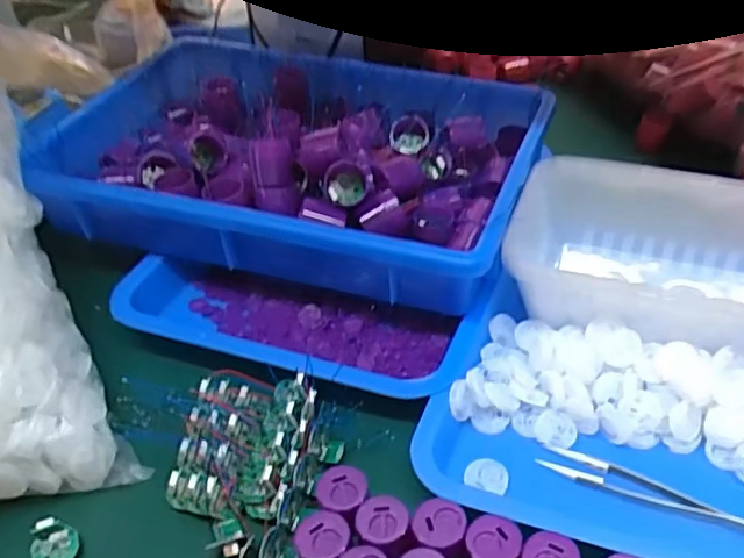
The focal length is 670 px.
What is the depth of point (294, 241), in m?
0.498
